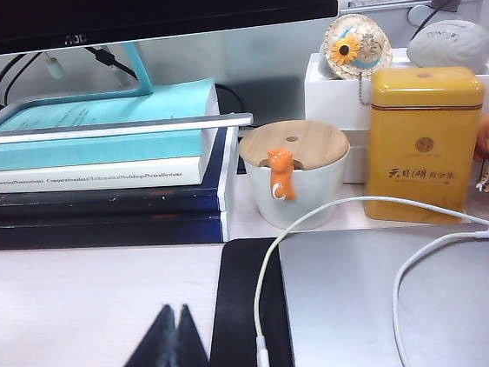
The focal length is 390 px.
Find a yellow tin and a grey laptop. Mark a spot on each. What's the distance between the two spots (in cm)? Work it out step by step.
Yellow tin: at (426, 110), depth ≈ 33.1 cm
Grey laptop: at (339, 273), depth ≈ 30.5 cm
Difference in the image plane ≈ 15.2 cm
Depth difference = 33.1 - 30.5 = 2.6 cm
Straight-line distance = √(difference in the image plane² + depth difference²) = √(15.2² + 2.6²) = 15.4 cm
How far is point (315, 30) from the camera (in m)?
0.566
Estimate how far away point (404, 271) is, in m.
0.299
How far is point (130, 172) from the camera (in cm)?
39.7
